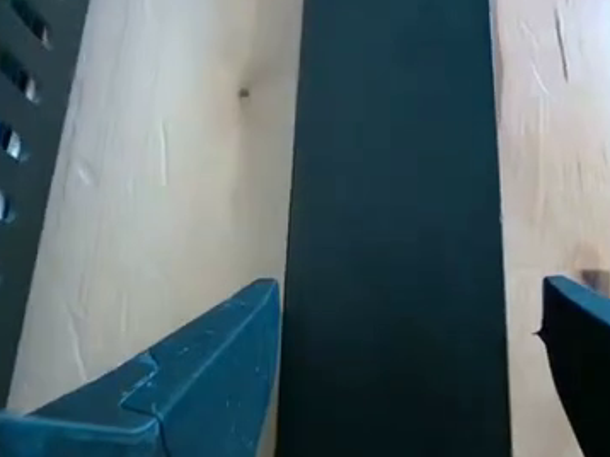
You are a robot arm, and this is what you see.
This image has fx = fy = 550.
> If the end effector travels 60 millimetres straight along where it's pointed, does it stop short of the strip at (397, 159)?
no
